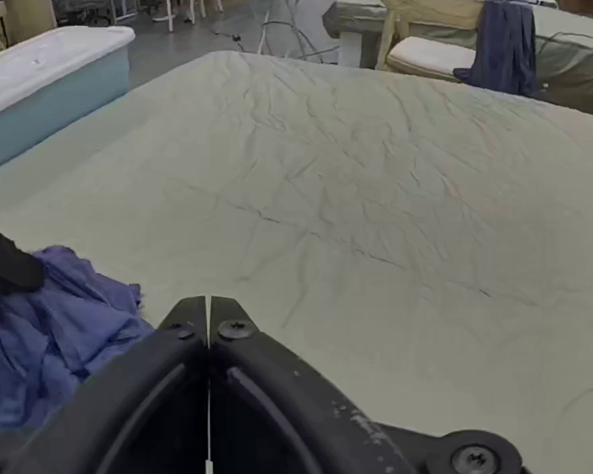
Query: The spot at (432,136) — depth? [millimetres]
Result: 766 mm.
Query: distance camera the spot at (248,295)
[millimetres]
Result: 483 mm.
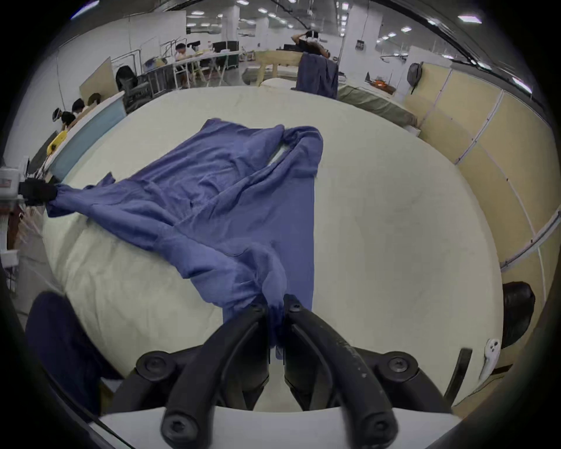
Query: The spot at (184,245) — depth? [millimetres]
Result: 174 mm.
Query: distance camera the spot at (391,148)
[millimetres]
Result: 451 mm.
